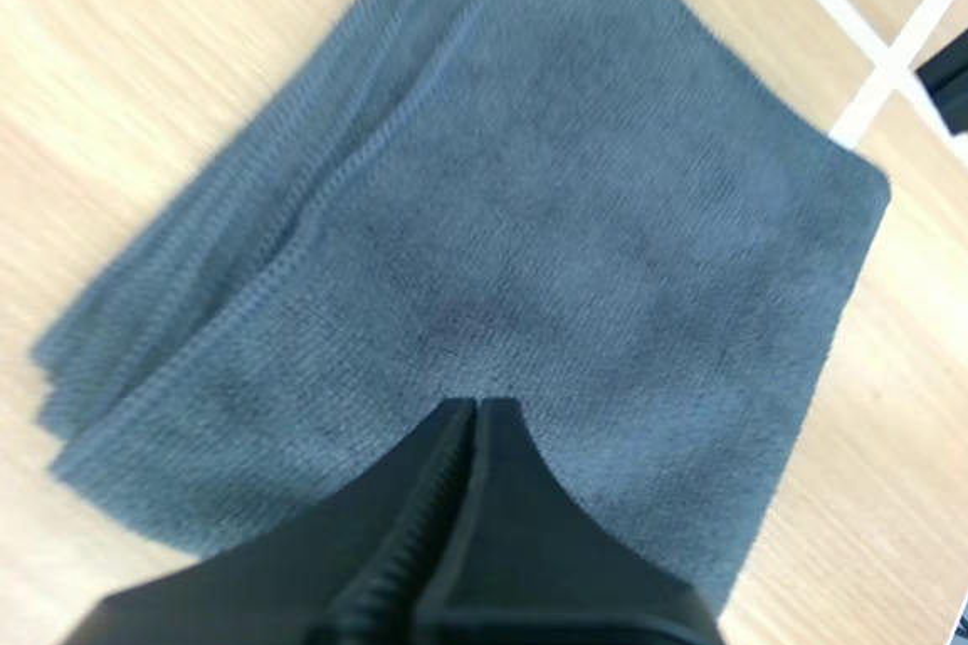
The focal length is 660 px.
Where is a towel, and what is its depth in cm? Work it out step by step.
Location: (525, 188)
Endpoints: (258, 116), (749, 548)
Apparent size = sqrt((749 - 258)^2 + (548 - 116)^2) = 654 px
Real size ≈ 19.4 cm
Distance from the camera = focal length * real size / apparent size = 660 * 19.4 / 654 = 19.6 cm
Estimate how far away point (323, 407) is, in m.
0.157
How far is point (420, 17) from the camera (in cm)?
20.2
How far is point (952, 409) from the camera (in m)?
0.257
